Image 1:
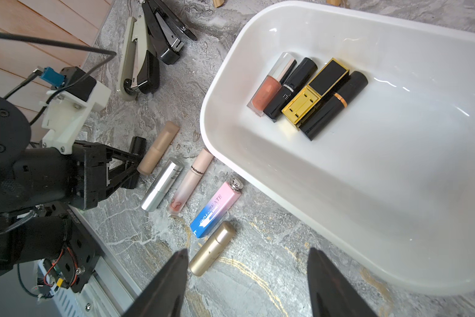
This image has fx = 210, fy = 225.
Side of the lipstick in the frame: right.
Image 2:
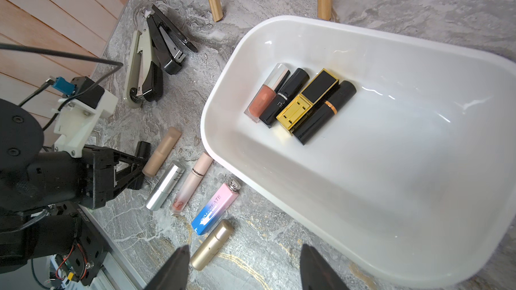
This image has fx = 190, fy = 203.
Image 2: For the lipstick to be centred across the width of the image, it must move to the left.
